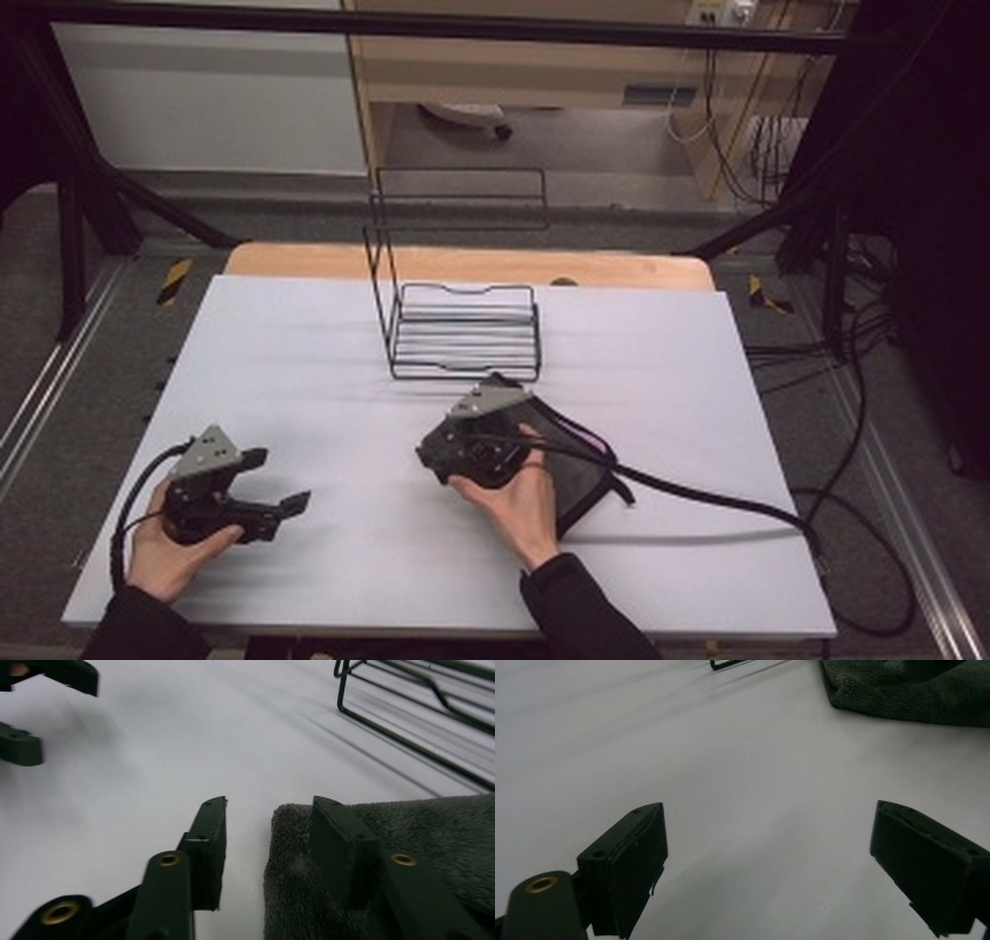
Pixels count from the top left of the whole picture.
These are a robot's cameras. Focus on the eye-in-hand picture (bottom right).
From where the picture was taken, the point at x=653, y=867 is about 8 cm away.
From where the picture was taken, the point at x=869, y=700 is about 21 cm away.
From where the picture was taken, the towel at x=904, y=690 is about 22 cm away.
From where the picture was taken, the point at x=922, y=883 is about 7 cm away.
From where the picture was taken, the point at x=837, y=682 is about 23 cm away.
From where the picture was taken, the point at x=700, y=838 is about 14 cm away.
